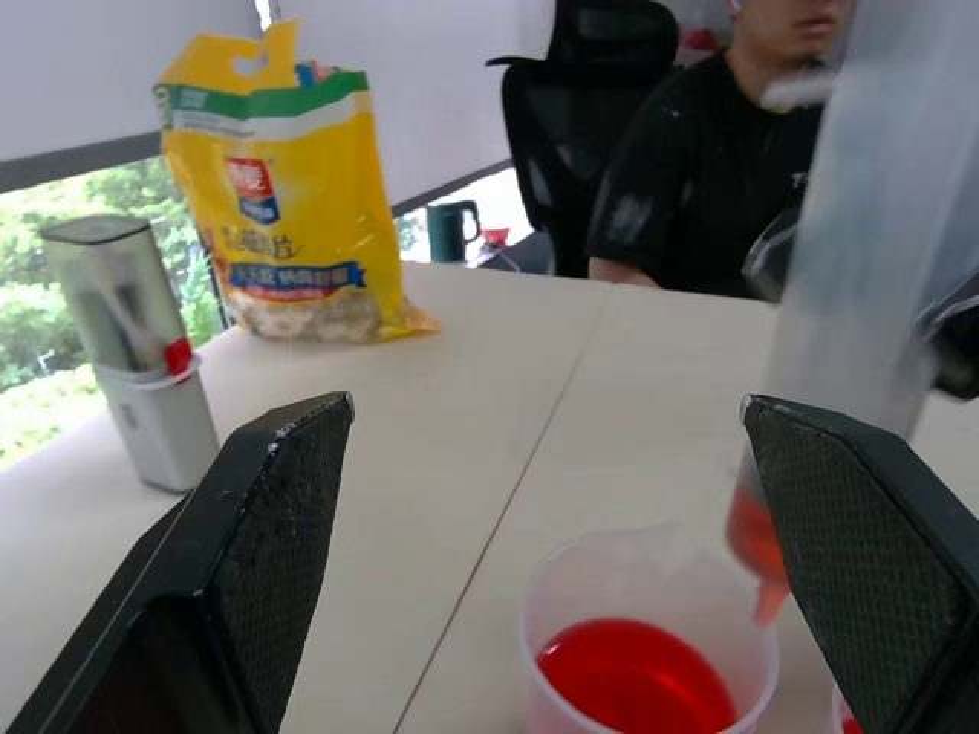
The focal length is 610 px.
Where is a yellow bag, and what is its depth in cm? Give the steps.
Position in the image: (273, 161)
Edges: (243, 38), (328, 339)
Apparent span = sqrt((328 - 243)**2 + (339 - 38)**2) = 313 px
Real span ~ 27.4 cm
Depth = focal length * real span / apparent span = 610 * 27.4 / 313 = 53.4 cm
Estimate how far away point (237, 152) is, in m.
0.512
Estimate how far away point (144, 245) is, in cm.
37.5
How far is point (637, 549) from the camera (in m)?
0.264
